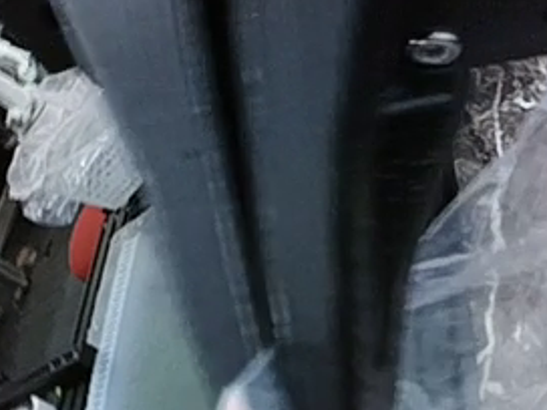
Q1. Is the spot at (81, 338) nearer to the point the photo was taken from than the spot at (41, 234)?
A1. yes

Q2. How far is the spot at (121, 189) from me, looking through this camera? Tell me briefly.
A2. 956 mm from the camera.

Q3. From the camera's point of view, is the spot at (190, 404) or the spot at (31, 242) farther away? Tell me briefly.
A3. the spot at (31, 242)

Q4. What depth does the camera see the spot at (103, 392) at? Answer in a sentence.
A4. I'd say 764 mm.

Q5. Determine the distance from the spot at (81, 338) to the spot at (121, 189). Tell me briefly.
A5. Close to 213 mm.

Q6. How far back from the lens is the spot at (13, 236)? Tell me briefly.
A6. Looks like 3887 mm.

